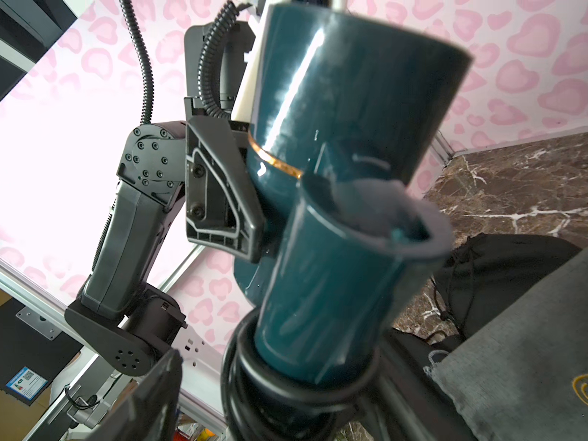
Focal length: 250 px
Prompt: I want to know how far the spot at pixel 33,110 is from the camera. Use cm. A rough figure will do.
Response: 53

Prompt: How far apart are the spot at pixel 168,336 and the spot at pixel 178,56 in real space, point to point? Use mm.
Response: 625

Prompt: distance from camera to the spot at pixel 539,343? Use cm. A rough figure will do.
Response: 29

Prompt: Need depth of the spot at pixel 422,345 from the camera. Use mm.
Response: 390

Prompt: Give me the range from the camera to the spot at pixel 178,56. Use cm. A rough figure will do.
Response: 61

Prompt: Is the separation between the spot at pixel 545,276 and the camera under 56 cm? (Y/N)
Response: Y

